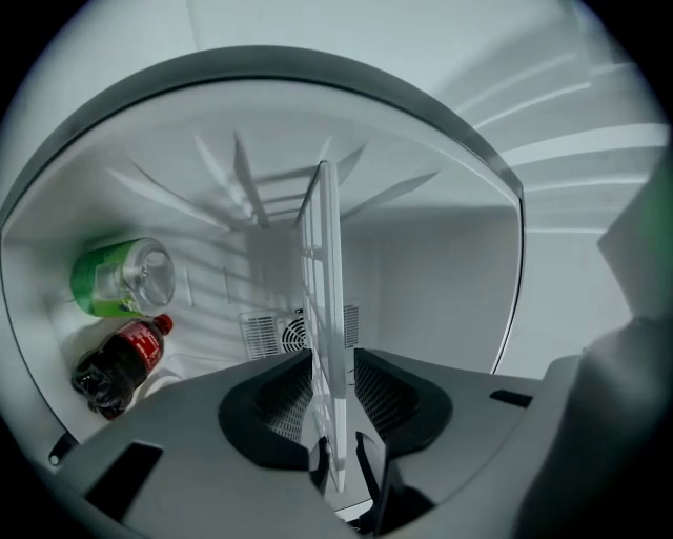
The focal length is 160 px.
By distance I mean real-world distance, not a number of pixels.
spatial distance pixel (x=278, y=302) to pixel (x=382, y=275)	18.3 centimeters.
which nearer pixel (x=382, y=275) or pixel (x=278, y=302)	Pixel (x=278, y=302).
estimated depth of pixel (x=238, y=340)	22.3 centimeters.
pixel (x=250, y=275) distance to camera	21.9 centimeters.
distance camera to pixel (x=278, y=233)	22.0 centimeters.
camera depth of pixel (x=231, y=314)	21.6 centimeters.
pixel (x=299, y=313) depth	24.5 centimeters.
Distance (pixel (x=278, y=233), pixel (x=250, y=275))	7.5 centimeters.
